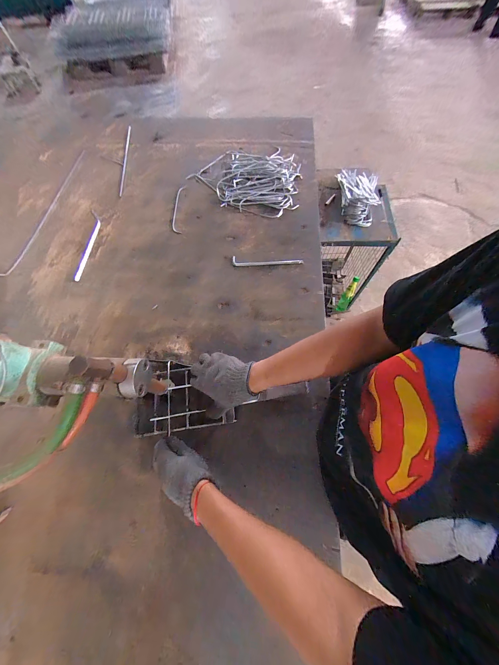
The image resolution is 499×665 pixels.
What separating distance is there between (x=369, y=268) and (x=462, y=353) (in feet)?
3.90

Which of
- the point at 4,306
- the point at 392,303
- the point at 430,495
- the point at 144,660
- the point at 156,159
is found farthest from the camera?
the point at 156,159

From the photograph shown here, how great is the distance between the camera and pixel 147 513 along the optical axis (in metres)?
0.48

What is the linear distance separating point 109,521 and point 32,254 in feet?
2.56

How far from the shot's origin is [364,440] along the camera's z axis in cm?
29.6

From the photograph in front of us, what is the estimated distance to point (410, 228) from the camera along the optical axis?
7.155ft

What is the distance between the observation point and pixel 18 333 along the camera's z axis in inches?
24.03

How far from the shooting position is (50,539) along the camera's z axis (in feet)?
1.53

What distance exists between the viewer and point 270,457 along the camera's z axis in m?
0.51

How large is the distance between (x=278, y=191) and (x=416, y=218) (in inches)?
86.71

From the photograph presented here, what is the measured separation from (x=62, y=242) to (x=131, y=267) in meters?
0.27

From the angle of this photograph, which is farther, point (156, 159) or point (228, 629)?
point (156, 159)

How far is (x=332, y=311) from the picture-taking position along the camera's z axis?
1424mm

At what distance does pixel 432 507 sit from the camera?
178 mm

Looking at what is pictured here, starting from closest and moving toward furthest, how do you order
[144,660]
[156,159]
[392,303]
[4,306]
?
[392,303]
[144,660]
[4,306]
[156,159]

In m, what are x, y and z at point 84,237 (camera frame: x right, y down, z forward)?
(-0.543, -0.312, 0.758)

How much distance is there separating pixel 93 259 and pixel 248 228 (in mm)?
481

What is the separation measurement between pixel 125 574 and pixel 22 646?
19.2cm

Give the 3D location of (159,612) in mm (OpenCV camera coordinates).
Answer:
(-165, 510, 422)

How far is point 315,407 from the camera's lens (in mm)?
532

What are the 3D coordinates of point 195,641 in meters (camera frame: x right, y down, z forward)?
(-0.096, 0.546, 0.408)

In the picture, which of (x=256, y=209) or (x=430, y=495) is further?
(x=256, y=209)

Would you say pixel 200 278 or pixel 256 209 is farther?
pixel 256 209
